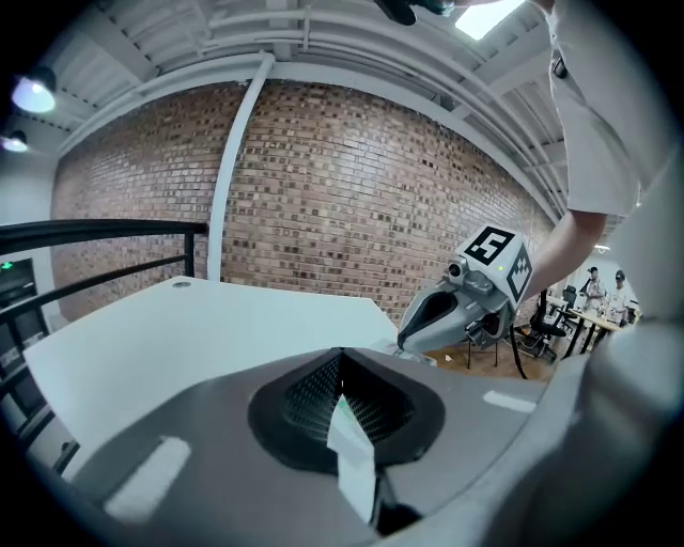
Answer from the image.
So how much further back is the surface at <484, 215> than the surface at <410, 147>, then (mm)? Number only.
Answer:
289
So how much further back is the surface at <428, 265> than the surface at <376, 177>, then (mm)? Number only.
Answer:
247
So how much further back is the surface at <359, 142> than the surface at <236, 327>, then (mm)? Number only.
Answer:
782
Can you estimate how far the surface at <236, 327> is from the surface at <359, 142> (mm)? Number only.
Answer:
1455
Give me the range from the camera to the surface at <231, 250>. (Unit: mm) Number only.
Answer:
1099
